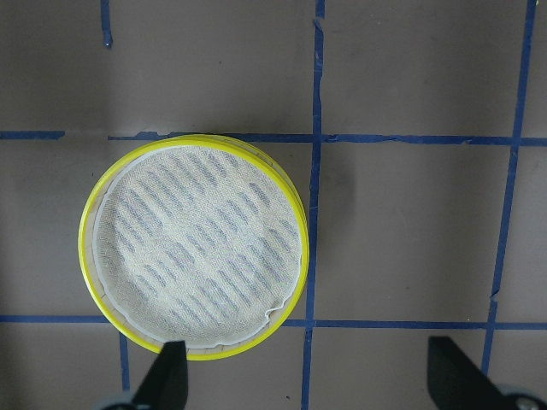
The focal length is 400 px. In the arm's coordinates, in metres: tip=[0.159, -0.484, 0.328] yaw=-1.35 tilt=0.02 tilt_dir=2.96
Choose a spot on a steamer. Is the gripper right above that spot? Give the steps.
Steamer: at (197, 255)
Going straight down, the gripper lands at: (289, 230)
Error right in the picture: about -0.096 m
Error up in the picture: about -0.025 m
Picture right, in the arm's axes = (cos(yaw), sin(yaw)) = (cos(-1.35), sin(-1.35)) = (0.219, -0.976)
Picture up, in the arm's axes = (-sin(yaw), cos(yaw)) = (0.976, 0.219)
Move = error right * picture right + error up * picture up = -0.096 * (0.219, -0.976) + (-0.025) * (0.976, 0.219) = (-0.045, 0.088) m
New position = tip + move = (0.159, -0.484) + (-0.045, 0.088) = (0.114, -0.396) m
Length of the move = sqrt((-0.045)^2 + 0.088^2) = 0.099 m
Lined up (within 0.02 m)? 0.099 >= 0.02, so no
